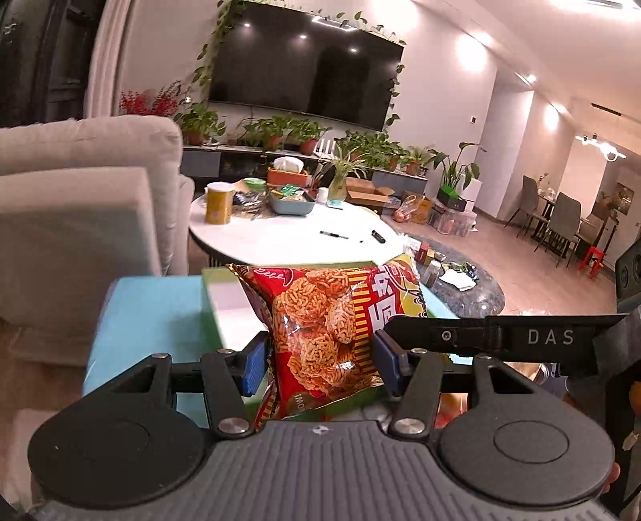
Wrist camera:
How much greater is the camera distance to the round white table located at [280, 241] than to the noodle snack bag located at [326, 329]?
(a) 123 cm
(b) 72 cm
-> b
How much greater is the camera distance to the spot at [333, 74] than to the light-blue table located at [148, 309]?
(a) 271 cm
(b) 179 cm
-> b
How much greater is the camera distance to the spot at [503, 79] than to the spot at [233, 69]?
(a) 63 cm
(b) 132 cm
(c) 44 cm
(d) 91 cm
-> d
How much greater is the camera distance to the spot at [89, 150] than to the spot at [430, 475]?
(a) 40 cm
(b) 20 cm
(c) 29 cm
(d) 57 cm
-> c
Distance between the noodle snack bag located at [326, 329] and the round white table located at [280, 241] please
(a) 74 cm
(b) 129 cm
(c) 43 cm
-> a
